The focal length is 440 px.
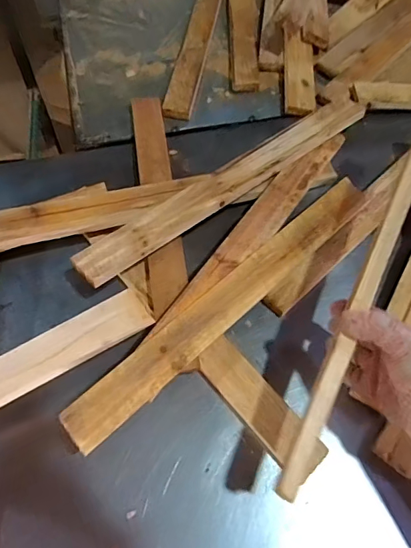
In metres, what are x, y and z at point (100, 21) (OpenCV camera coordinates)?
(-0.221, -0.530, 0.923)

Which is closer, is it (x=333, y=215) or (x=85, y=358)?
(x=85, y=358)

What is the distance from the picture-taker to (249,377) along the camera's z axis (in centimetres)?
53.3

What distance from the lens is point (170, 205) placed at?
0.607m

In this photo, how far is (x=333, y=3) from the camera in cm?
97.5

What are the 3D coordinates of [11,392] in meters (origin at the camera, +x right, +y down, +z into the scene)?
(-0.211, 0.129, 0.477)

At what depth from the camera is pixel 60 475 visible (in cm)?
49.7

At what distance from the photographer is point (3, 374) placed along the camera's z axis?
48.5 cm

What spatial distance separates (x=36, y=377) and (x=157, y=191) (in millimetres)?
299

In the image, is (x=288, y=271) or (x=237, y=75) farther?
(x=237, y=75)

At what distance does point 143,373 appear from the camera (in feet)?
1.537

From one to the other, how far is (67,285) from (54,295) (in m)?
0.022

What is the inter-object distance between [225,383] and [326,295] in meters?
0.195

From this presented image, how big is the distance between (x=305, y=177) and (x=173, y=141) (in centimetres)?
24.1

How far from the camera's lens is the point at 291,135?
69.0 cm

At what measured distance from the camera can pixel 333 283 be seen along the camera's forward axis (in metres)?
0.622

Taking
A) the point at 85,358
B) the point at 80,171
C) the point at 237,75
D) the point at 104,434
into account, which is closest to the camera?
the point at 104,434

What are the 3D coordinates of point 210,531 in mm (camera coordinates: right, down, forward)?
(5, 279, 477)

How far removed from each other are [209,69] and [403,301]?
561 millimetres

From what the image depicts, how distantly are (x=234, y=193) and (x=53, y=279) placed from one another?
0.928 feet

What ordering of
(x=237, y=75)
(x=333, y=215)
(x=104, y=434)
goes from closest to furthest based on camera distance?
1. (x=104, y=434)
2. (x=333, y=215)
3. (x=237, y=75)

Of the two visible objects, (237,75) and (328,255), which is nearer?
(328,255)

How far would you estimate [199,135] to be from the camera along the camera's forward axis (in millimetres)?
767
